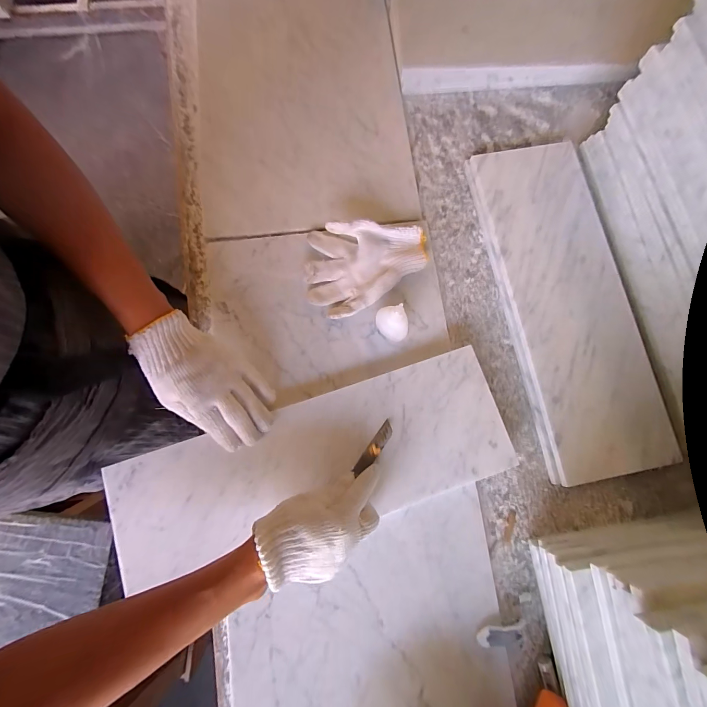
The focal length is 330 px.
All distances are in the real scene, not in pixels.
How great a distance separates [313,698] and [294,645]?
0.172ft

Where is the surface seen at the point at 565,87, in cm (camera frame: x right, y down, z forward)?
(33.1, -41.4, 51.0)

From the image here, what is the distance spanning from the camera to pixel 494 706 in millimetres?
352

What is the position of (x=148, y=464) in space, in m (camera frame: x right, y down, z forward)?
(-0.234, 0.127, 0.373)

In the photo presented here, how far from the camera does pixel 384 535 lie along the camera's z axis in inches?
15.10

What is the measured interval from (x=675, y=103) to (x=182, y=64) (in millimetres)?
677

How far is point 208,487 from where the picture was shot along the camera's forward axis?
14.70 inches

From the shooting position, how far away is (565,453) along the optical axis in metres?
0.397

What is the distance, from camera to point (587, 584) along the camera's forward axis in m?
0.289

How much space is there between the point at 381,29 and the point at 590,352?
58.6 cm

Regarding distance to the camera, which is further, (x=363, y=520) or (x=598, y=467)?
(x=598, y=467)

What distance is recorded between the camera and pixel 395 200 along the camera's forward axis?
469 mm

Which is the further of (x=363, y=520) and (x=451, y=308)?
(x=451, y=308)

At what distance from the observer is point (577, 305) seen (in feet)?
1.398

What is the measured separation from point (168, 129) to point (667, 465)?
1.949m

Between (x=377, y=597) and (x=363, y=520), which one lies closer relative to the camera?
(x=363, y=520)

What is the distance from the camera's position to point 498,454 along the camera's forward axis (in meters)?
0.385

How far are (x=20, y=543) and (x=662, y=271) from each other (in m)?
1.001

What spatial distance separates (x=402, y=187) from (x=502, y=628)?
564 mm

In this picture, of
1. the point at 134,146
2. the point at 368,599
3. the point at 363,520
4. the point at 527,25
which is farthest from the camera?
the point at 134,146

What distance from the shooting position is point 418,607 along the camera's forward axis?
0.370 m

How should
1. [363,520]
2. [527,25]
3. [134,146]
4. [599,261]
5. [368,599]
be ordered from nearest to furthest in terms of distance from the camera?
[363,520] < [368,599] < [599,261] < [527,25] < [134,146]

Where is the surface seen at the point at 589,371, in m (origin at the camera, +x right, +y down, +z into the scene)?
(0.300, 0.023, 0.414)
